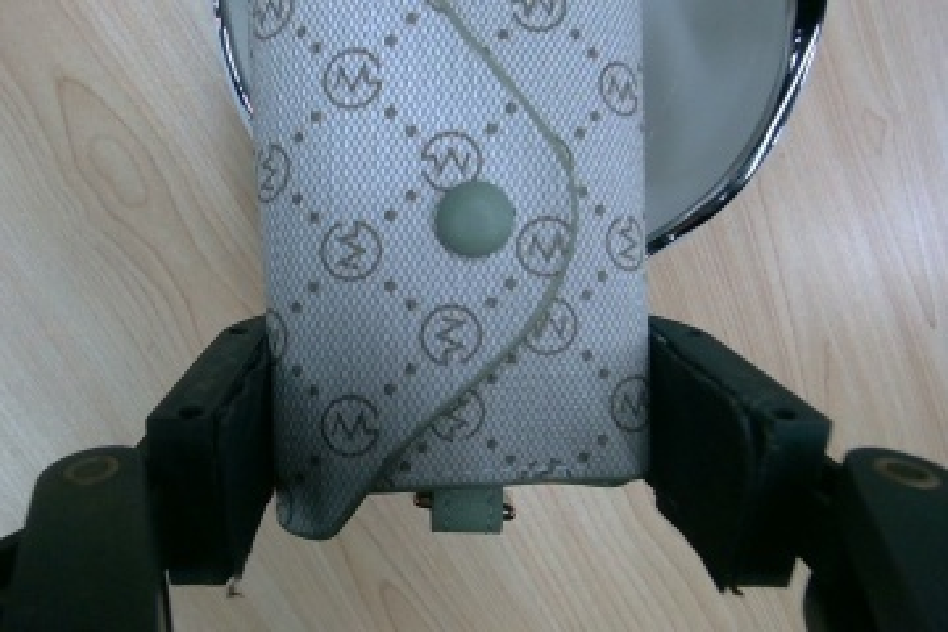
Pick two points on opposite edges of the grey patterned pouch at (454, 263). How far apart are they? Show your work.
Real size ≈ 5.4 cm
Edges: (266, 269), (642, 259)
Size in the image = sqrt((642 - 266)^2 + (269 - 259)^2) = 376 px
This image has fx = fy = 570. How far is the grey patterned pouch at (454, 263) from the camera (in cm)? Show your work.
Distance from the camera = focal length * real size / size in the image = 570 * 5.4 / 376 = 8.2 cm
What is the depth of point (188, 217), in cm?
19.4
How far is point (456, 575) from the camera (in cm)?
23.7
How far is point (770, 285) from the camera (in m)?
0.248
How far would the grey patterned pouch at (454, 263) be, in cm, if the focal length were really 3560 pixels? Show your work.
Distance from the camera = focal length * real size / size in the image = 3560 * 5.4 / 376 = 51.1 cm
